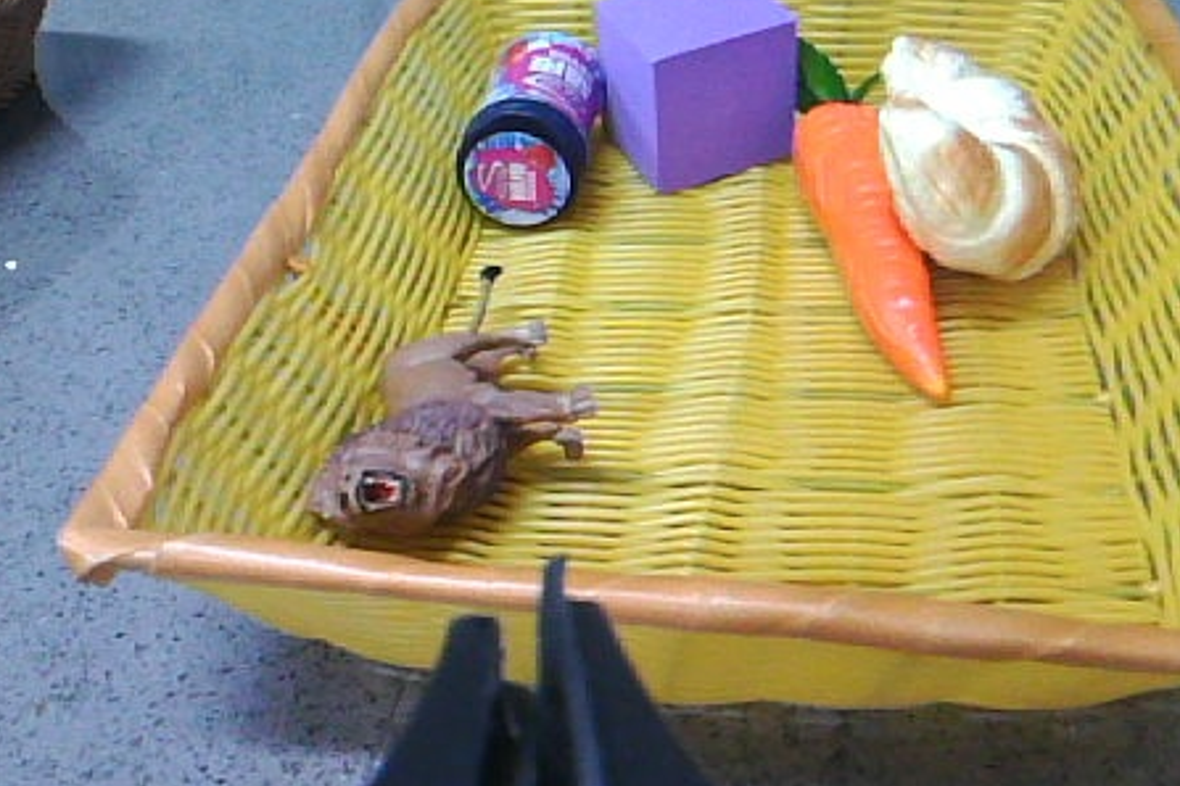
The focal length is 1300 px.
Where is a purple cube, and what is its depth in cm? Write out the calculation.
Location: (700, 48)
Endpoints: (609, 100), (796, 53)
Apparent span = sqrt((796 - 609)**2 + (100 - 53)**2) = 193 px
Actual span ~ 7.5 cm
Depth = focal length * actual span / apparent span = 1300 * 7.5 / 193 = 50.5 cm
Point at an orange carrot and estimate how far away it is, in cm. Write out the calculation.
Location: (846, 185)
Endpoints: (838, 262), (908, 239)
Apparent span = sqrt((908 - 838)**2 + (262 - 239)**2) = 74 px
Actual span ~ 2.4 cm
Depth = focal length * actual span / apparent span = 1300 * 2.4 / 74 = 42.2 cm
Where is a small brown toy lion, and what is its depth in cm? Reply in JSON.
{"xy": [423, 465], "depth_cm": 33.6}
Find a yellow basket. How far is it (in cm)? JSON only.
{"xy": [1123, 515], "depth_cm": 35.6}
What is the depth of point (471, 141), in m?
0.478
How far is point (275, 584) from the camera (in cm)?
27.6
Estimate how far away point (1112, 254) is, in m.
0.429
